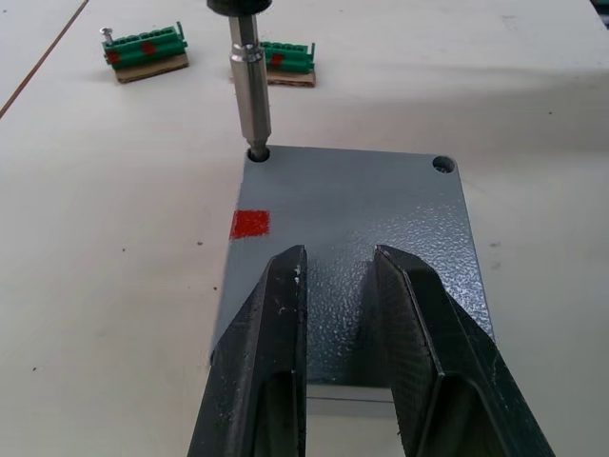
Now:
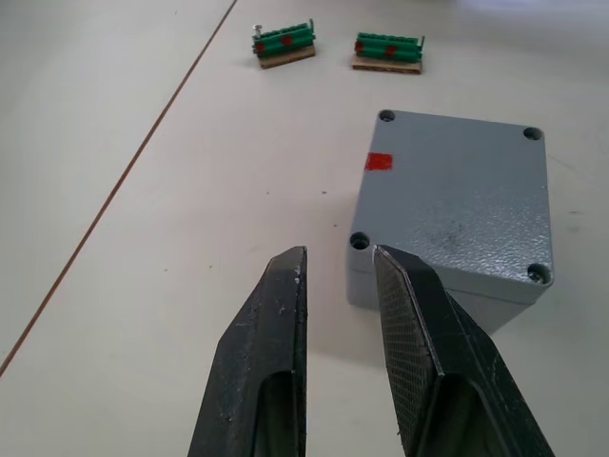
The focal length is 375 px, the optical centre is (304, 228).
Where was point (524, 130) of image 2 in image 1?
[433, 160]
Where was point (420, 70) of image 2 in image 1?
[313, 83]
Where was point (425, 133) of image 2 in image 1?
[313, 175]
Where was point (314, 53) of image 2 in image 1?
[187, 64]
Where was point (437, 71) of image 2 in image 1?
[332, 84]
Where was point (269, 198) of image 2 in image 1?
[127, 260]
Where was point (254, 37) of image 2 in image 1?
[104, 44]
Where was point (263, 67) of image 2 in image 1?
[121, 81]
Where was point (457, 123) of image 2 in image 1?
[352, 158]
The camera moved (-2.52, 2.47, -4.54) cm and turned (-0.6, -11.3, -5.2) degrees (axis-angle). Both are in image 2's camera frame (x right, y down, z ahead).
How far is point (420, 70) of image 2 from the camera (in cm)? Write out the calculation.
Same point in image 1: (313, 83)
Lens distortion: small
Without the rotation = (313, 83) rotated by (0.6, 11.3, 5.2) degrees = (402, 79)
Parallax in x = 402 - 420 = -18 px
Pixels from centre = 402 - 304 = 98 px
Depth = (focal length × move right - pixels from centre × move ahead) / parallax = (375 × (-2.52) - 98 × (-4.54)) / (-18) = (-945 - (-444.92)) / (-18) = -500.08 / (-18) = 27.8 cm
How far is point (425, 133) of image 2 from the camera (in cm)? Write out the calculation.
Same point in image 1: (313, 175)
Lens distortion: small
Without the rotation = (313, 175) rotated by (0.6, 11.3, 5.2) degrees = (393, 174)
Parallax in y = 174 - 133 = 41 px
Pixels from centre = 174 - 228 = -54 px
Depth = (focal length × move down - pixels from centre × move ahead) / parallax = (375 × 2.47 - (-54) × (-4.54)) / 41 = (926.25 - 245.16) / 41 = 681.09 / 41 = 16.6 cm
